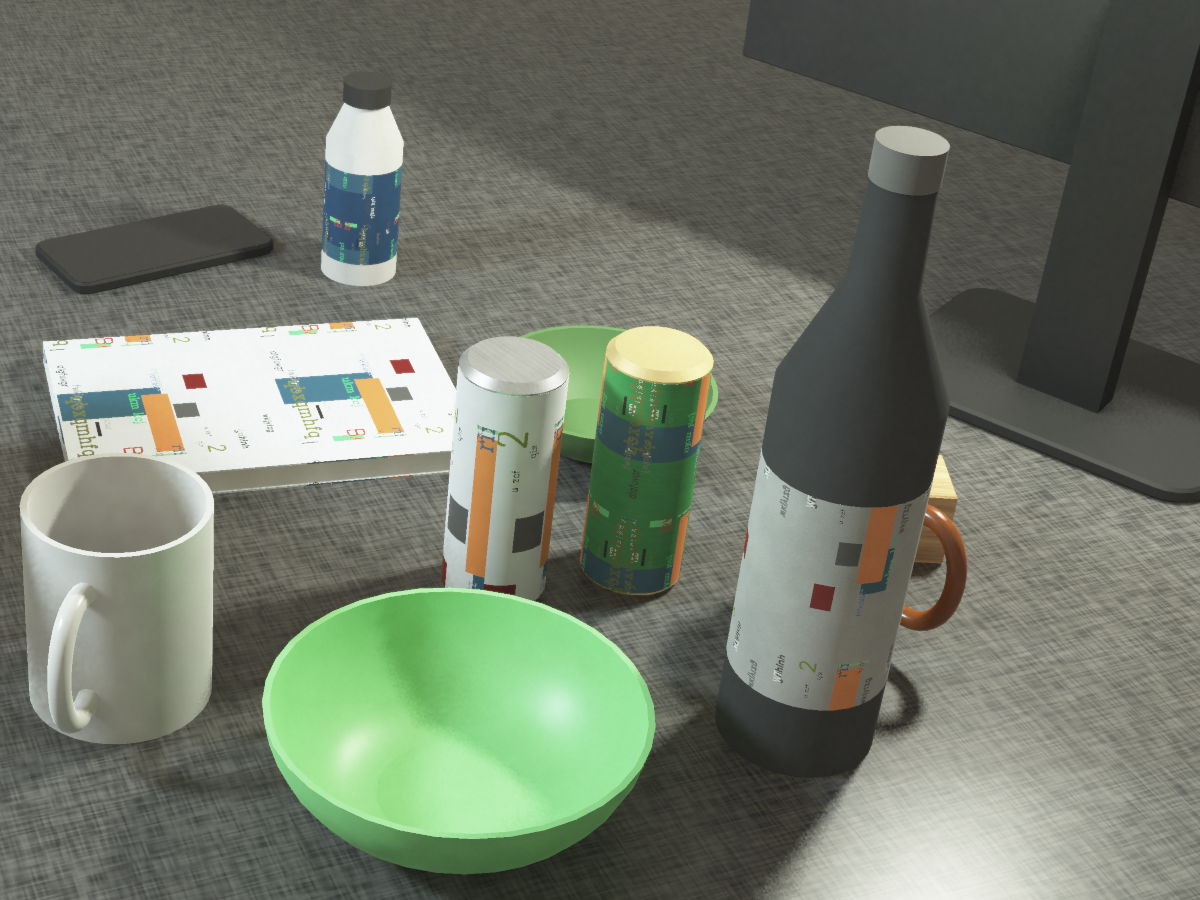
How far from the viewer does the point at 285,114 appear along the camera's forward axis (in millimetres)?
1517

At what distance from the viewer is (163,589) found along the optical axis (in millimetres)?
862

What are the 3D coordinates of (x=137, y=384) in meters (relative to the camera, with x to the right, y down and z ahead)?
(-0.261, -0.037, 1.131)

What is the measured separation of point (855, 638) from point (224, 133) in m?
0.773

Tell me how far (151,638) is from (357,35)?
0.910 metres

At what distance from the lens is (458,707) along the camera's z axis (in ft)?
3.043

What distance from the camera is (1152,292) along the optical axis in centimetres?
141.5

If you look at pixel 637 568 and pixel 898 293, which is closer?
pixel 898 293

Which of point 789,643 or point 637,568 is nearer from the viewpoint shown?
point 789,643

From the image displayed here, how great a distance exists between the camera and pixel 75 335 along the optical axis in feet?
3.938

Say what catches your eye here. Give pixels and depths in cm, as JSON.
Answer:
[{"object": "phone", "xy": [153, 248], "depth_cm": 128.9}, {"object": "bowl", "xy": [457, 727], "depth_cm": 92.2}]

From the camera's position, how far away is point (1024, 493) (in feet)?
3.817

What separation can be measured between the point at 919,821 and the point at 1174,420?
431 mm

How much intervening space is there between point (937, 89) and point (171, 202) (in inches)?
20.45

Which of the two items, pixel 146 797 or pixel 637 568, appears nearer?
pixel 146 797

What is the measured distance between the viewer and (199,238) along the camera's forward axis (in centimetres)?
130.8

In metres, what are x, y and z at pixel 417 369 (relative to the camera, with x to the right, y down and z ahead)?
(-0.107, -0.047, 1.180)

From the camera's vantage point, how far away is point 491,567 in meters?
0.990
